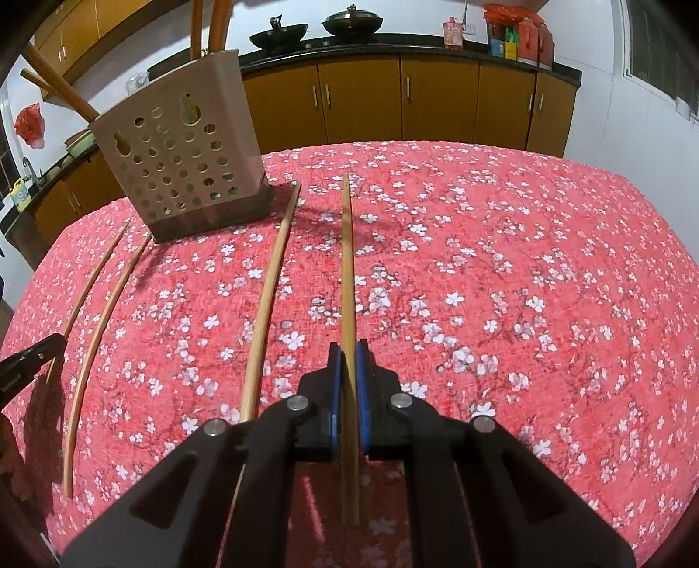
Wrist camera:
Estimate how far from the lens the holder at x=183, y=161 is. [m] 0.161
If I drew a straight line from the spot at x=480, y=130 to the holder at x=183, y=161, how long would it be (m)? 1.501
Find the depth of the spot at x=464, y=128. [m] 1.157
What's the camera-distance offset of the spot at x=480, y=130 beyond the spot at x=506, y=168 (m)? 0.900
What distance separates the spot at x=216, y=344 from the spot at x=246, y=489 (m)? 0.112
